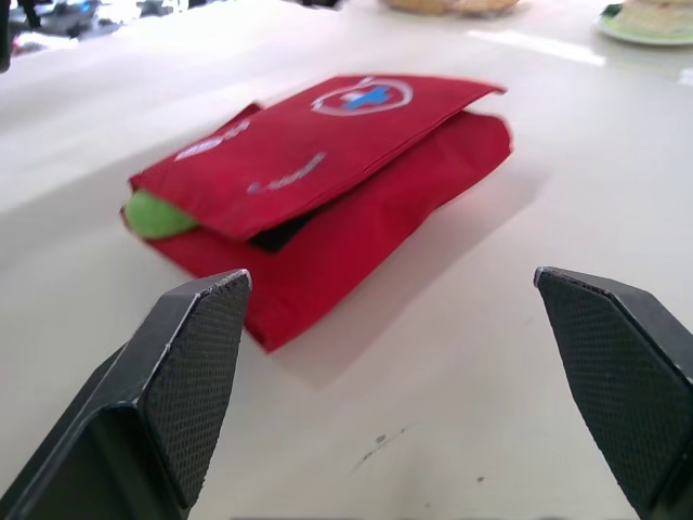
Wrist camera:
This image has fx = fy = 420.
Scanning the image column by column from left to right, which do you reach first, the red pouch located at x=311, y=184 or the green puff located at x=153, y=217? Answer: the green puff
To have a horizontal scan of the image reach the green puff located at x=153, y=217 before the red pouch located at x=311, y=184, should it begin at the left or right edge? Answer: left
